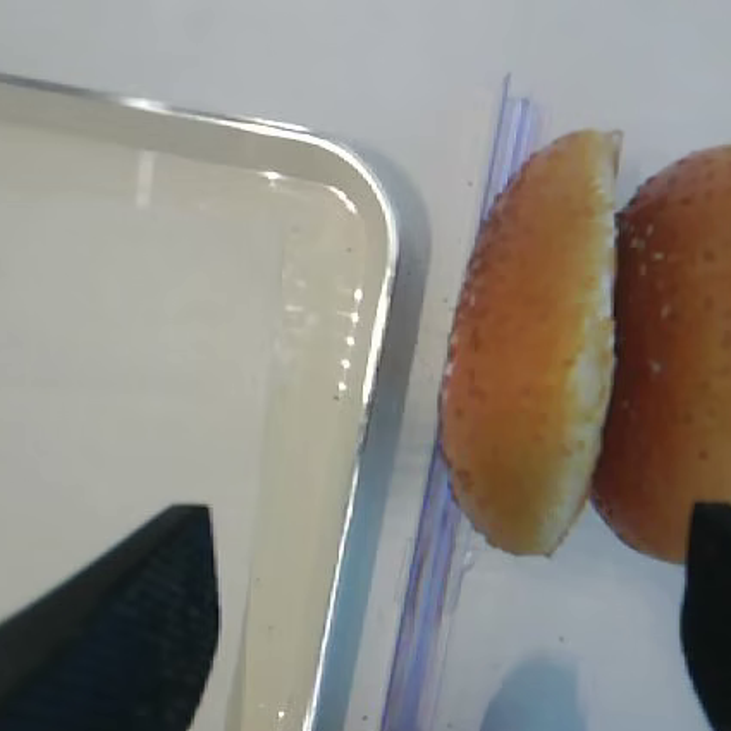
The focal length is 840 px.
- In the left-right direction, how far is the tray at (143, 308) from the fingers?
- 8.9 centimetres to the left
- How far to go forward till I'm level with the tray at (143, 308)?
- Around 13.4 centimetres
